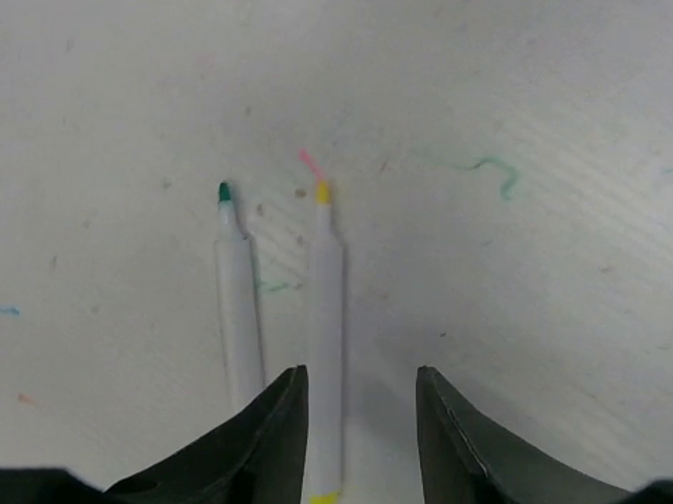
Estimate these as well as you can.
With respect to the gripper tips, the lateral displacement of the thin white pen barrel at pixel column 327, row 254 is 1.1 cm to the left.
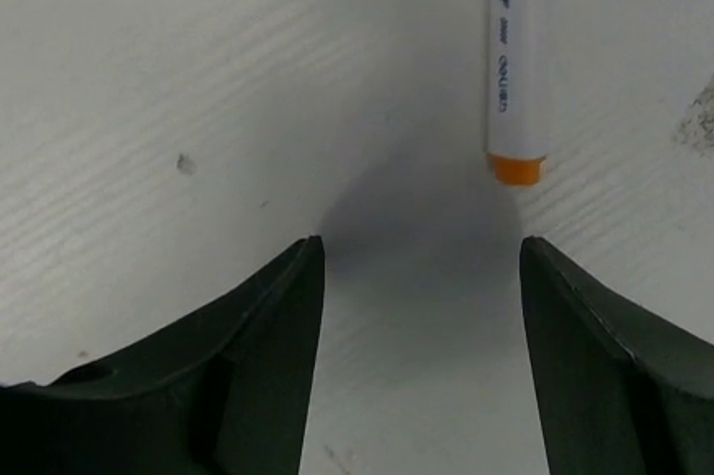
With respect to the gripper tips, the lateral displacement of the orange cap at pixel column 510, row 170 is 2.0 cm to the right.
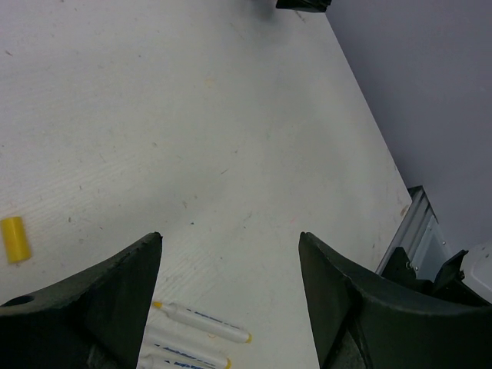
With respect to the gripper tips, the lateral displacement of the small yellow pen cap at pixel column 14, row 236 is 15.8 cm to the left.
